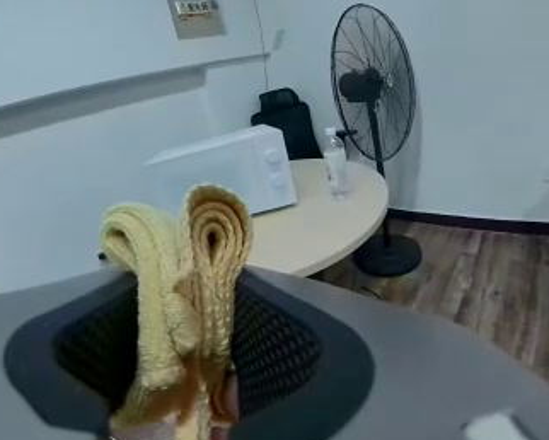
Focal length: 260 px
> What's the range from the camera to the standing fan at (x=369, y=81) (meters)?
1.17 meters
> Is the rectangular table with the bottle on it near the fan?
It's near the fan, but the table is rounded.
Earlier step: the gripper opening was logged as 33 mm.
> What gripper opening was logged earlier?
33 mm
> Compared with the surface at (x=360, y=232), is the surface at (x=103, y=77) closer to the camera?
no
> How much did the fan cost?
The photo can't tell me that.
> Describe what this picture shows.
Two rolled or folded yellowish cloths are in front of a dark gripper, with a white microwave-like box and a clear bottle on a round table and a black standing fan behind them.
